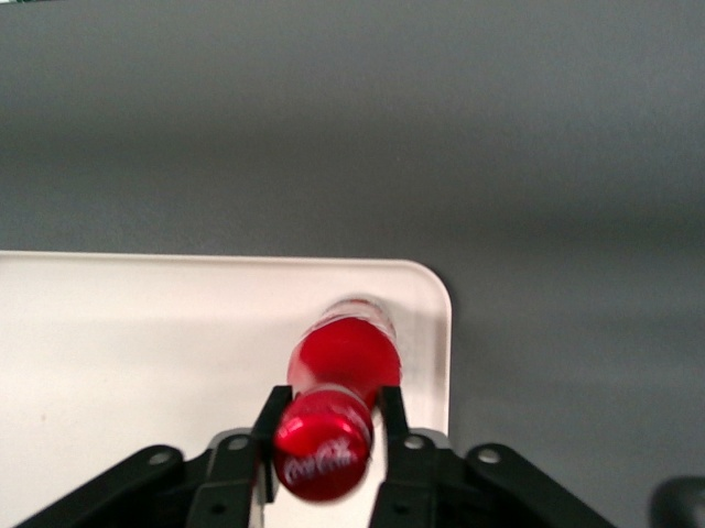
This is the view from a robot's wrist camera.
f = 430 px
How far does the tray at (142, 353) lie from the point of view of this shot, in centimetres? Answer in a sentence.
It's 31.3 cm away.

Now determine: the cap at (323, 454) or the spot at pixel (275, 187), which is farther from the camera? Answer in a sentence.
The spot at pixel (275, 187) is more distant.

Depth order question: does the spot at pixel (683, 425) come after the spot at pixel (111, 64) going away from the camera? Yes or no?
no

Please report the distance between the lens and the spot at pixel (164, 41). (in centimetres) Tell me briefly.
Approximately 32.1 cm.

Any idea how far the cap at (323, 454) is from the spot at pixel (275, 187), in centimetres? Answer in a sentence.
I get 23.5 cm.

Please compute the straight-line distance between the tray at (142, 353) and the spot at pixel (42, 33). (in centimetres) Tell me briefly.
About 26.2 cm apart.

